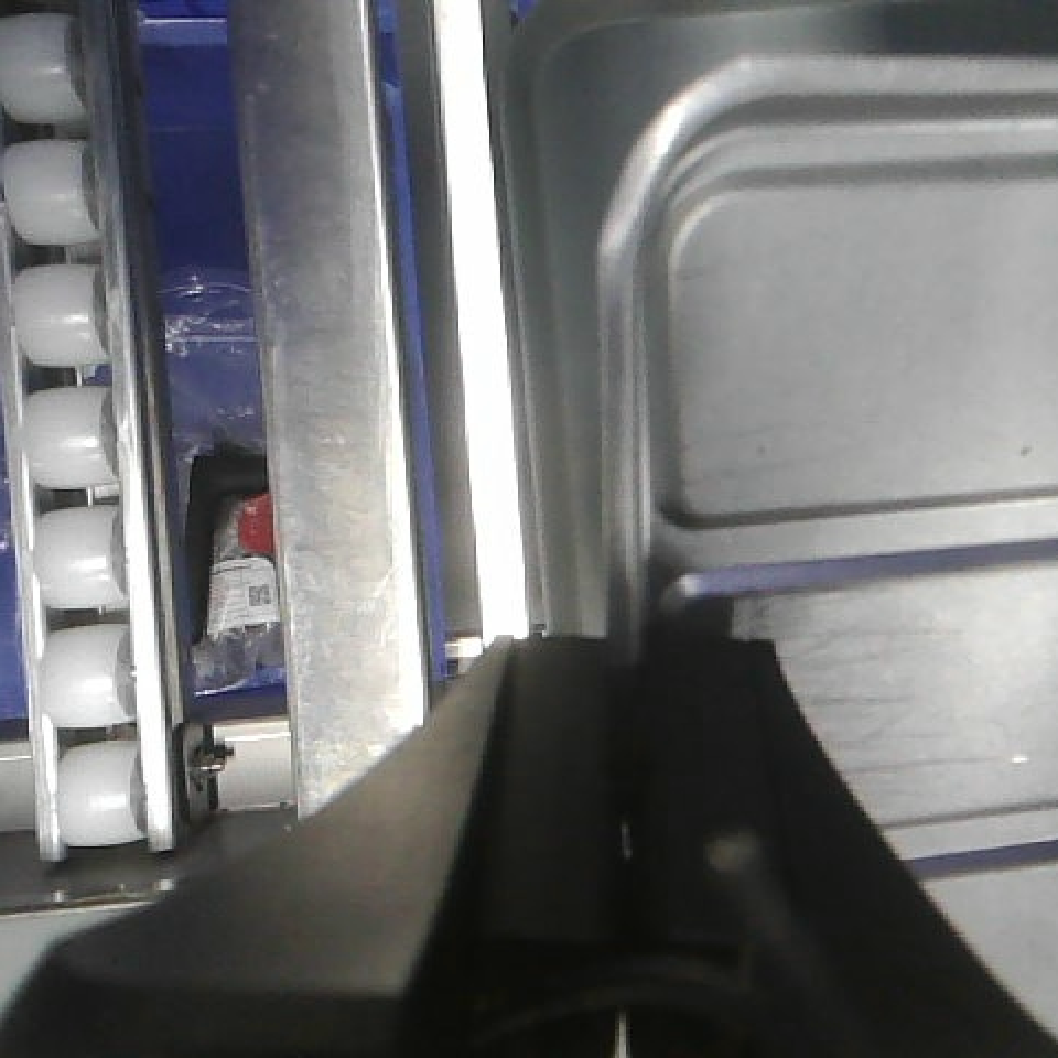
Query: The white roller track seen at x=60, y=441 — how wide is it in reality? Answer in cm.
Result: approx. 2.6cm
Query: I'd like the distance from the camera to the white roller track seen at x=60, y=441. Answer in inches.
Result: approx. 12.9in
